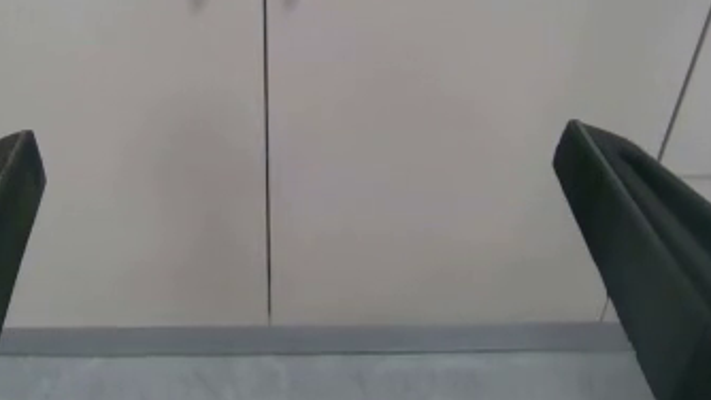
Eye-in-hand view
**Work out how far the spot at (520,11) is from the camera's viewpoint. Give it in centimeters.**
Roughly 64.6 cm.

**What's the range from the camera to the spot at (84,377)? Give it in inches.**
Roughly 35.2 in from the viewpoint.

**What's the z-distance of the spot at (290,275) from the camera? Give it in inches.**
Close to 32.1 in.

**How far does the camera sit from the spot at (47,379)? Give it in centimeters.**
Somewhere near 88.4 cm.

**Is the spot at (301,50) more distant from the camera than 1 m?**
No

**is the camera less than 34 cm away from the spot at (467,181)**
No

